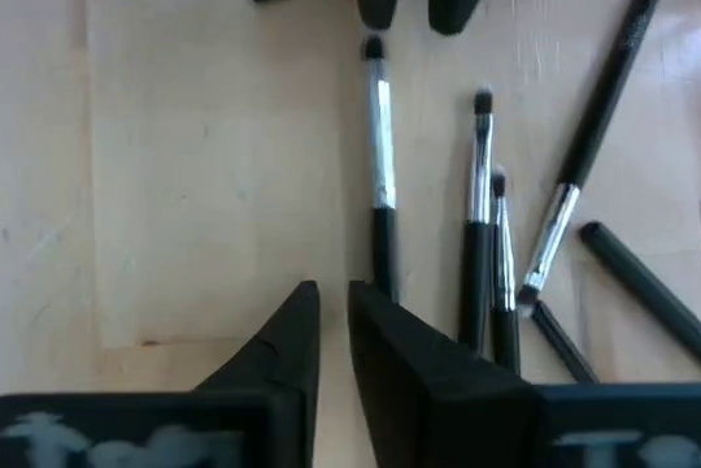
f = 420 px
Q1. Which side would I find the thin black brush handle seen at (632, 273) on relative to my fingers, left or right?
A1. Right

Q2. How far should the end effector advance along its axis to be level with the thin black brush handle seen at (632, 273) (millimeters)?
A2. 9 mm

